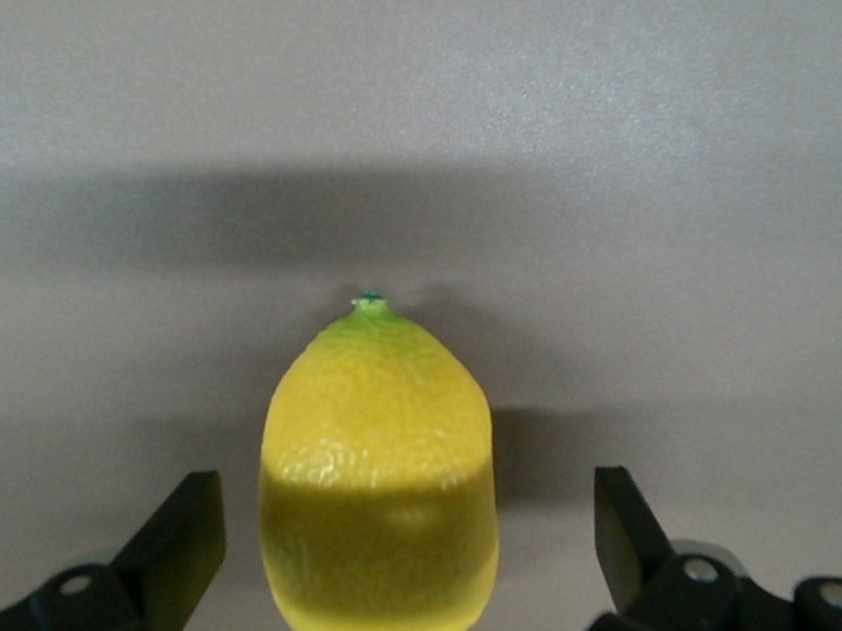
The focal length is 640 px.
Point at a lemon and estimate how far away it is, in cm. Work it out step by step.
Position in the image: (376, 486)
Endpoints: (262, 465), (491, 465)
Apparent size = 491 - 262 = 229 px
Physical size ~ 5.3 cm
Depth = focal length * physical size / apparent size = 640 * 5.3 / 229 = 14.8 cm
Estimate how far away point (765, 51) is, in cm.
17.5
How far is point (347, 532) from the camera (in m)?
0.134
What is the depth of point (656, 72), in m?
0.176
